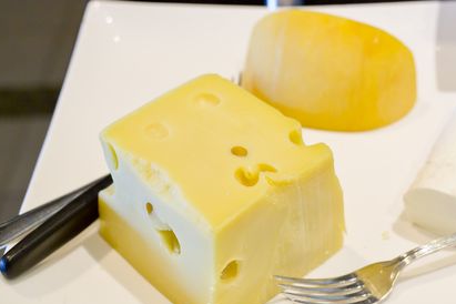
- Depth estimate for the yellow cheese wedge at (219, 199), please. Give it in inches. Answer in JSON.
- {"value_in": 19.5}
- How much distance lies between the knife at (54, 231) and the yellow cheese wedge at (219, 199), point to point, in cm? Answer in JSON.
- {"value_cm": 10.1}
